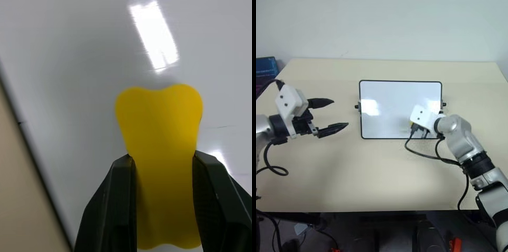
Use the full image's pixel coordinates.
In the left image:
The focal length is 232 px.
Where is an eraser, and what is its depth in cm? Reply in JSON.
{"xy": [157, 133], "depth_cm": 8.8}
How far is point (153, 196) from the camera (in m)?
0.089
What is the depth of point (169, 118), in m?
0.088
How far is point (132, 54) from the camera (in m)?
0.109
